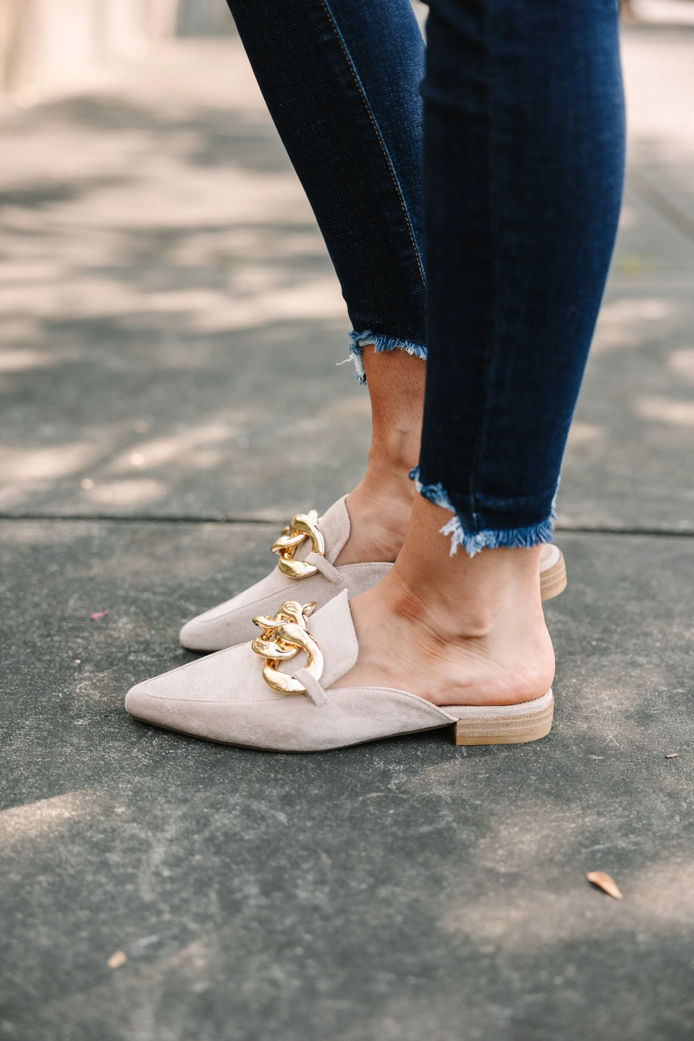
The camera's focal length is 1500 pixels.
Relative to the camera, the raw edge jean cuff @ column 485, row 534 sits at a depth of 91.0 centimetres.
Between the point at column 504, row 698 and the suede upper @ column 297, row 717, the distance is 13.6 centimetres.
The point at column 293, row 833 has a depth from the camera of 89.9 centimetres.
